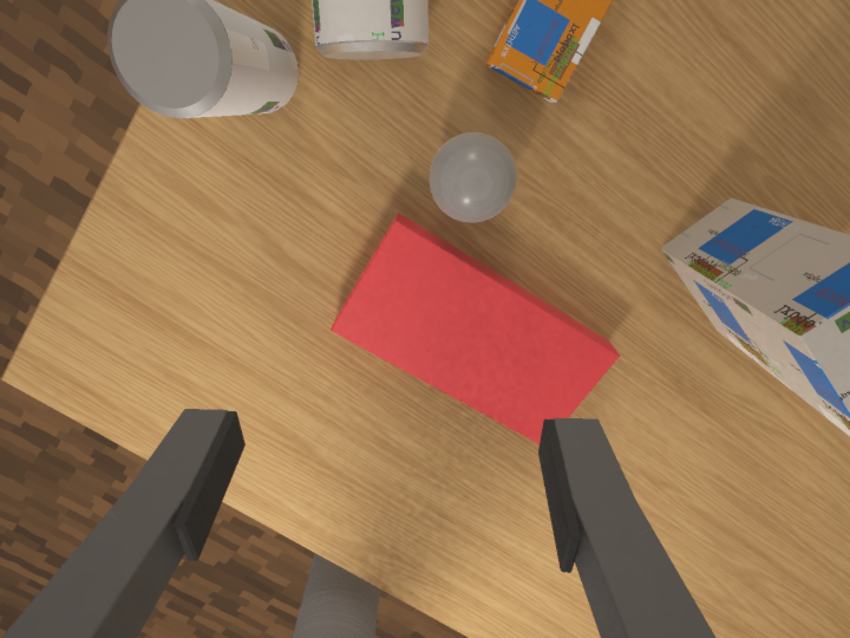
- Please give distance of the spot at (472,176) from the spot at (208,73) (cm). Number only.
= 15.3
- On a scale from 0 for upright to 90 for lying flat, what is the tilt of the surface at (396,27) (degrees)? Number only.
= 61
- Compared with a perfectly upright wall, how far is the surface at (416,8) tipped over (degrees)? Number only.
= 35
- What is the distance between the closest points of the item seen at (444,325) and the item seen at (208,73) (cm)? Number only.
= 10.2
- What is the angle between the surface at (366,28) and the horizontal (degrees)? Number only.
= 1
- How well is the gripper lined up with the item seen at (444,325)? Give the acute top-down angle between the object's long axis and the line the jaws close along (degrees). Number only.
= 31
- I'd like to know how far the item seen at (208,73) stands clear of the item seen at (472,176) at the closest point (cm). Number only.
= 10.0
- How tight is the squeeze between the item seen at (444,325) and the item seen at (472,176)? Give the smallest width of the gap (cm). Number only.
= 2.1
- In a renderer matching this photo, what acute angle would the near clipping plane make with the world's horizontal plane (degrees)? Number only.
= 22
